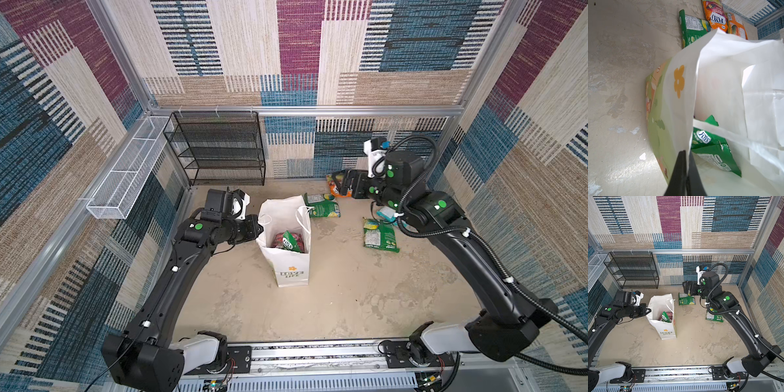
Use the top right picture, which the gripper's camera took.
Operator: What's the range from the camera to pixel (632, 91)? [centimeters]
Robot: Roughly 29.6 centimeters
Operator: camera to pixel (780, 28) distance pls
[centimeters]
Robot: Roughly 63.2 centimeters
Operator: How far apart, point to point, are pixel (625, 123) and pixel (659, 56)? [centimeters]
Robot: Roughly 20.7 centimeters
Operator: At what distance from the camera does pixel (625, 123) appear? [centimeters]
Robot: Roughly 28.3 centimeters
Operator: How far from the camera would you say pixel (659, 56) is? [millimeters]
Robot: Roughly 342 millimeters
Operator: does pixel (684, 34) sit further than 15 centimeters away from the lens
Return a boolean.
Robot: True
